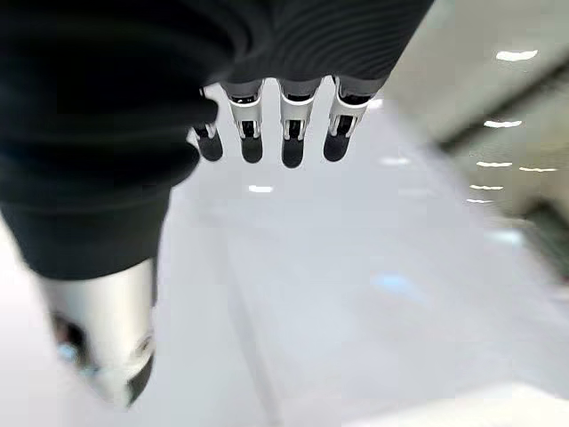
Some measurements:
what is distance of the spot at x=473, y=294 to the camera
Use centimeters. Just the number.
54.1
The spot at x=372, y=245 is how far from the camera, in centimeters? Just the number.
65.0
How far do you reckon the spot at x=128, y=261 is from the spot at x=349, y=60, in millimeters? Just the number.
94
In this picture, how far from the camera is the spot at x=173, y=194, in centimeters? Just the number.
63.6
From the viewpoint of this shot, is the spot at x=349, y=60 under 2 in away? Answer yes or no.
no
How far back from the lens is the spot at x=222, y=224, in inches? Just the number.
24.9
